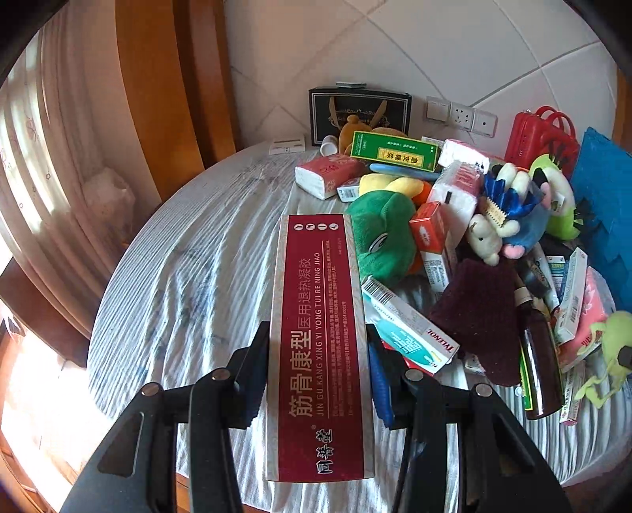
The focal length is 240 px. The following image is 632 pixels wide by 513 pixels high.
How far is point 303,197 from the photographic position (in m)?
0.451

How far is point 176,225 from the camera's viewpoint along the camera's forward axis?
0.422 m

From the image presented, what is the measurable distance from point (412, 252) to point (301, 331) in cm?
15.8

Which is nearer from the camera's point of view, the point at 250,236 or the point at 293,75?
the point at 250,236

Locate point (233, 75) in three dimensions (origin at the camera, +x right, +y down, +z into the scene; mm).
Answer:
(-277, -645, 593)

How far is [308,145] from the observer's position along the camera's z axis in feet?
2.151

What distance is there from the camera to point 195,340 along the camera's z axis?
25.8 cm

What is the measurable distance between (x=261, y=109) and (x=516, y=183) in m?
0.782

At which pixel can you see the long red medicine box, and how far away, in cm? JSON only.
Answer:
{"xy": [320, 339], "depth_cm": 10.2}

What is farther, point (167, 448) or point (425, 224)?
point (425, 224)

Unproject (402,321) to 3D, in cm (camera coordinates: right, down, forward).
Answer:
(7.2, 4.5, 19.0)

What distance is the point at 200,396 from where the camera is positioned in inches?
2.48

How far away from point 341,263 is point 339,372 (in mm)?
57

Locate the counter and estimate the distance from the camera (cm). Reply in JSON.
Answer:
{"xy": [190, 276], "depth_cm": 32.8}

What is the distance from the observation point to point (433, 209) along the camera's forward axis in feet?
0.688

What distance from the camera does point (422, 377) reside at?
0.239 ft

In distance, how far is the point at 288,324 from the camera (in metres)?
0.107

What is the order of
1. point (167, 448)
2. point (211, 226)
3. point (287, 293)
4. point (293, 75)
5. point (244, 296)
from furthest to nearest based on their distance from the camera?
point (293, 75) > point (211, 226) > point (244, 296) > point (287, 293) > point (167, 448)

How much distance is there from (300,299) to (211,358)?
0.187 metres
